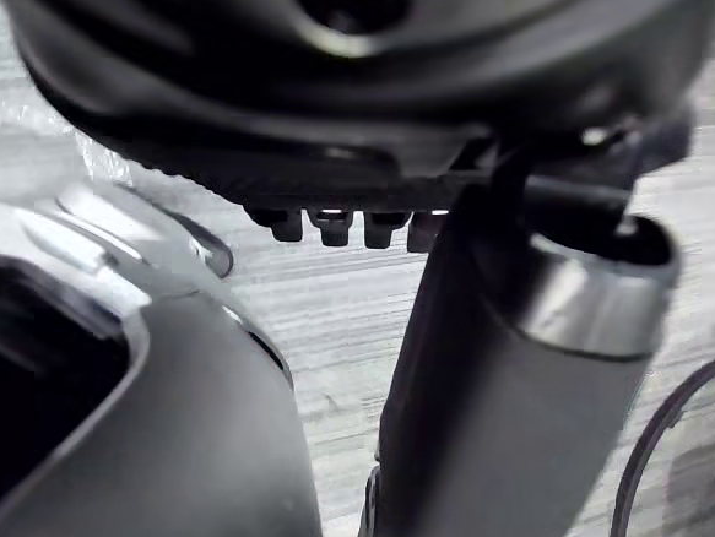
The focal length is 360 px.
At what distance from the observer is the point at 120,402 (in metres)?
0.12

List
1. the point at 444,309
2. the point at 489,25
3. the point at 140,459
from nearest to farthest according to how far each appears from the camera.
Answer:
the point at 489,25 → the point at 444,309 → the point at 140,459

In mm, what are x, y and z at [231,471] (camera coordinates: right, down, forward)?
(-44, 71, 123)

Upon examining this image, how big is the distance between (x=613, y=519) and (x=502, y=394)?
3.562ft

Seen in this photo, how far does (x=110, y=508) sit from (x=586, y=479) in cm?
10.7

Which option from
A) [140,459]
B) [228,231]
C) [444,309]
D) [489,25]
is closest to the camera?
[489,25]

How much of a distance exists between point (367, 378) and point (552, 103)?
2.061ft

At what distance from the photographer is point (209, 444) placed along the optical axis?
12.4 cm

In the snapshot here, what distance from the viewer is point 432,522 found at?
72mm

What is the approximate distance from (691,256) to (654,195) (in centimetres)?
17.0

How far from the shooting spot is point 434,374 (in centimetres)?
6.8

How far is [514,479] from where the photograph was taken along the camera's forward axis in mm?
64

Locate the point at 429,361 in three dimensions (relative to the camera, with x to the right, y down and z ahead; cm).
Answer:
(1.4, 1.8, 6.9)

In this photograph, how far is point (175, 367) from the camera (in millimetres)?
143

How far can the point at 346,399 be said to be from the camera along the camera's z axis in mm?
634

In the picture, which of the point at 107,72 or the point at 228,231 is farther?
the point at 228,231

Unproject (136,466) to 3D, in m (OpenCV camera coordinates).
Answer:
(-0.063, 0.056, 0.101)

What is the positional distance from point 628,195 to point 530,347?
29 mm

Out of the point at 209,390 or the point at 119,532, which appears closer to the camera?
the point at 119,532

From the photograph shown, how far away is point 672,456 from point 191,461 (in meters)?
1.14

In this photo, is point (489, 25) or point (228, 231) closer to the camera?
point (489, 25)

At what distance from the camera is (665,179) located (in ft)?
2.50

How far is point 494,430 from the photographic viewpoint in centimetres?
6.1
